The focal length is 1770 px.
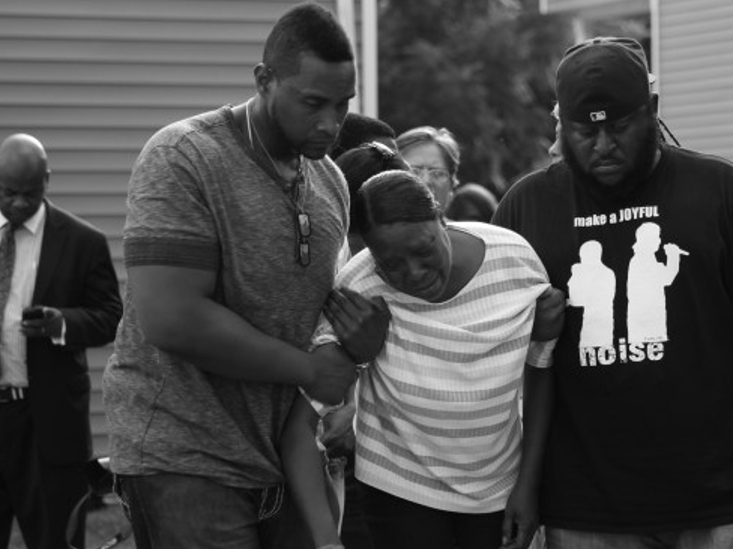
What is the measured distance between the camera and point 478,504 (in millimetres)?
4612

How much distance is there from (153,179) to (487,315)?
0.92 meters

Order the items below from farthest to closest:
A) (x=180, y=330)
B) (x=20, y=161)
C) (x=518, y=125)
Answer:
(x=518, y=125) → (x=20, y=161) → (x=180, y=330)

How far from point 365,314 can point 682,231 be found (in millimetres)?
828

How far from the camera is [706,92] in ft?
74.1

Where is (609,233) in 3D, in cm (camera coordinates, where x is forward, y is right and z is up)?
(451, 62, 11)

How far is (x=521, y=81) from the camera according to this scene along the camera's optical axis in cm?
4030

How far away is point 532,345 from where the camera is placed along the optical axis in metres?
4.56

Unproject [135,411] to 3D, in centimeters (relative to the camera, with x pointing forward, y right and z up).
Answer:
(441, -57, -34)

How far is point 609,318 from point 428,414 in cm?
53

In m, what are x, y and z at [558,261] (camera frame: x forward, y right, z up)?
(4.62, 0.50, 0.03)

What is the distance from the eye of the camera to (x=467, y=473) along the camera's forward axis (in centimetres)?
461

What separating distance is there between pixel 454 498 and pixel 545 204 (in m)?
0.81

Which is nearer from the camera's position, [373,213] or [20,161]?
[373,213]

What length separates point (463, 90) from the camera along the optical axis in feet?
124

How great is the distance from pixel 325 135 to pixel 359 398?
32.6 inches

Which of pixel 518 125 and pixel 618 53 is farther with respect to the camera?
pixel 518 125

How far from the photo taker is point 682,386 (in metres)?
4.39

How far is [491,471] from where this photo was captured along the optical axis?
4.62 metres

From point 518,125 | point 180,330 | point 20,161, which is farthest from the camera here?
point 518,125

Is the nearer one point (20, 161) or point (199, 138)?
point (199, 138)

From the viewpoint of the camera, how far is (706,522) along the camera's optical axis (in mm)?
4384

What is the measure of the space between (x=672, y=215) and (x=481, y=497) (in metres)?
0.89
